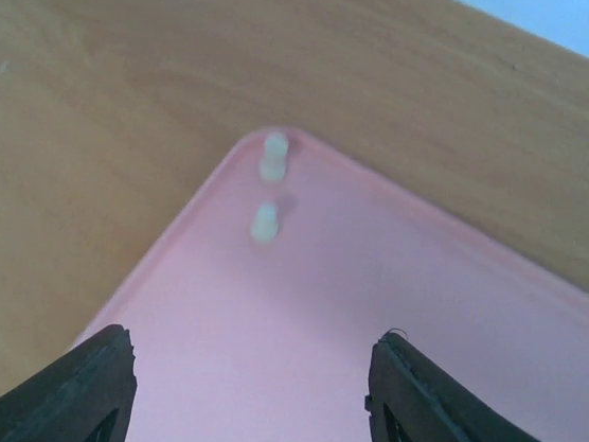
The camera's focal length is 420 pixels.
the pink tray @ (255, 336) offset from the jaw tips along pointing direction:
0.097 meters
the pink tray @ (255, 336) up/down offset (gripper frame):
0.086 meters down
